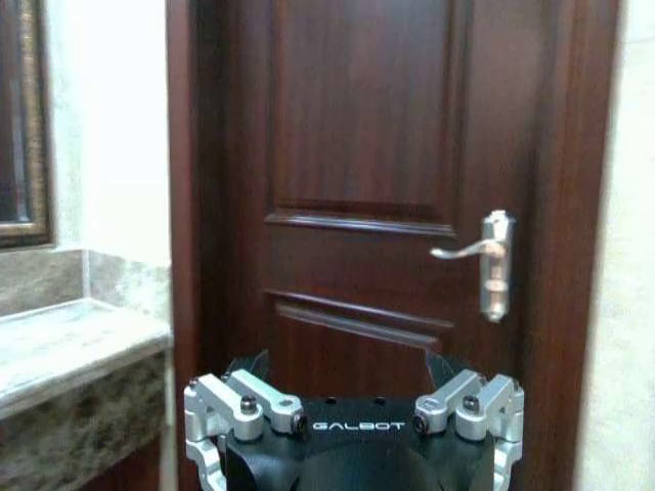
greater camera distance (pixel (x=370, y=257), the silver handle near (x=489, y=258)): pixel (x=370, y=257)
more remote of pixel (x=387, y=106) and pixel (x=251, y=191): pixel (x=251, y=191)
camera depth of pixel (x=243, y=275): 806 mm
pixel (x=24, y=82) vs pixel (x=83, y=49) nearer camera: pixel (x=24, y=82)
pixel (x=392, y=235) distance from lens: 636 mm
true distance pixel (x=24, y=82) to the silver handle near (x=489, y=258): 1068 mm
